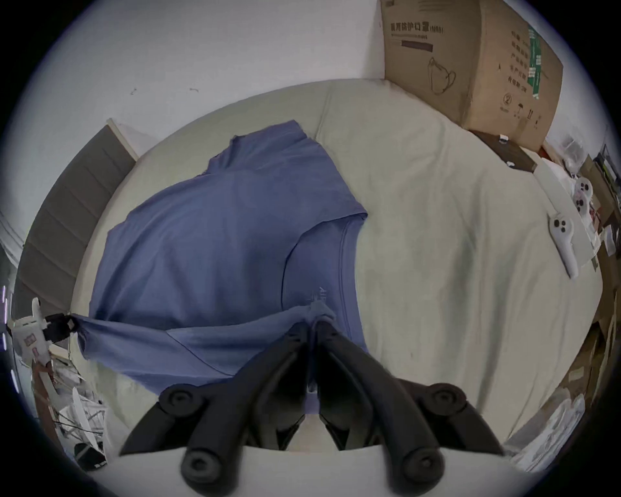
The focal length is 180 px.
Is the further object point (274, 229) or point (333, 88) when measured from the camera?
point (333, 88)

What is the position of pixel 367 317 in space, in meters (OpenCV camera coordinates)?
(0.051, 0.062, 0.152)

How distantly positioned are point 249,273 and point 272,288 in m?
0.033

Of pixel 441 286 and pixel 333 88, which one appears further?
pixel 333 88

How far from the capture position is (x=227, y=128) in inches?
17.38

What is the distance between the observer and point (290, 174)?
0.260 m

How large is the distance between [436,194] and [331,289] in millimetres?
191

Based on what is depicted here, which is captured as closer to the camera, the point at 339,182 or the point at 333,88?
the point at 339,182

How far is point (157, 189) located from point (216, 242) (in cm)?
34.6

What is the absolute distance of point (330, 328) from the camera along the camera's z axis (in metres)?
0.097

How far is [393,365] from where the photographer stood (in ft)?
0.419

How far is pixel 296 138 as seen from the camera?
0.314 m

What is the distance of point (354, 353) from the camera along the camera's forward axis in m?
0.072

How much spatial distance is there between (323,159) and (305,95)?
438 mm

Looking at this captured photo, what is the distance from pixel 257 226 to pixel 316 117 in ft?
1.079

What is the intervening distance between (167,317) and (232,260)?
4.90 inches

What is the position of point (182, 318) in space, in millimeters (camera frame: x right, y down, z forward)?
(-156, 85, 179)

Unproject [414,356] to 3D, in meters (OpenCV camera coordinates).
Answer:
(0.092, 0.095, 0.127)

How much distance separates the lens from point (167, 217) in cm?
26.6

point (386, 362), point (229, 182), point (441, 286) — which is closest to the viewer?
point (386, 362)

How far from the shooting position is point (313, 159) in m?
0.273

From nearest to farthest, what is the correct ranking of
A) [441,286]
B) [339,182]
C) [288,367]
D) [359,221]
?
1. [288,367]
2. [441,286]
3. [359,221]
4. [339,182]

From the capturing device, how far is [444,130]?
289 millimetres
